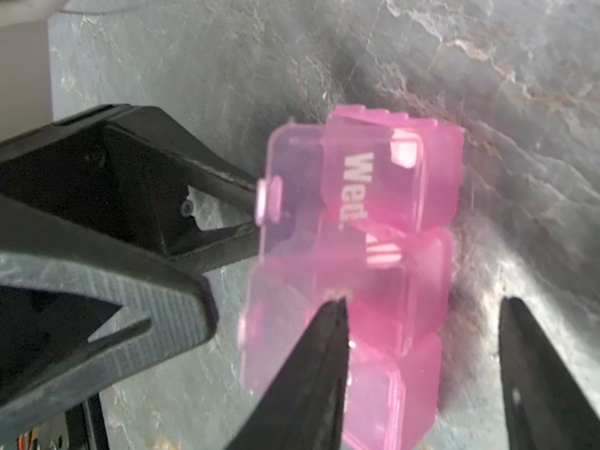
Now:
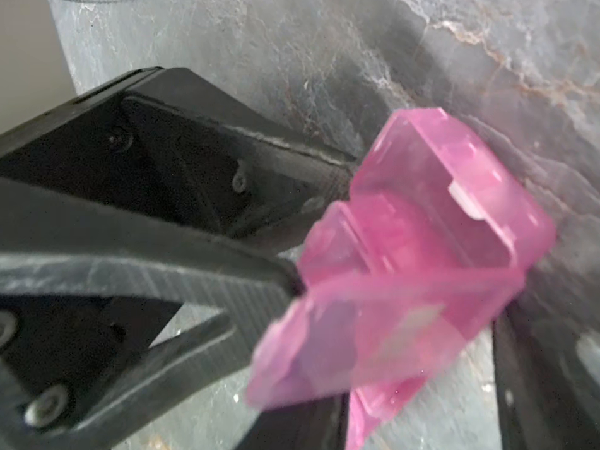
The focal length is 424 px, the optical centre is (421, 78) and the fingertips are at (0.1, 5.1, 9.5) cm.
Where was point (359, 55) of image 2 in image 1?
[377, 69]
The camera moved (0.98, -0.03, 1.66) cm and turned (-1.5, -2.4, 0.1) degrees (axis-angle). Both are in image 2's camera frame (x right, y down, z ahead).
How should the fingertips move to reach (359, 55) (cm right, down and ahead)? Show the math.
In image 1: (377, 69)
Lens distortion: small
Corrected for the turn = (377, 69) rotated by (1.5, 2.4, -0.1) degrees = (395, 58)
Parallax in x = 395 - 359 = 36 px
Pixels from centre = 395 - 421 = -26 px
Depth = (focal length · move right - pixels from centre · move ahead) / parallax = (424 · 0.98 - (-26) · 1.66) / 36 = (415.52 - (-43.16)) / 36 = 458.68 / 36 = 12.7 cm
Right of the camera = (x - centre x) · depth / focal length = (359 - 421) · 12.7 / 424 = -1.9 cm
Down from the camera = (y - centre y) · depth / focal length = (55 - 78) · 12.7 / 424 = -0.7 cm
From the fingertips = (right, down, depth) - fingertips = (-1.9, -0.7, 12.7) - (0.1, 5.1, 9.5) = (-2.0, -5.8, 3.2) cm
Between the fingers? no
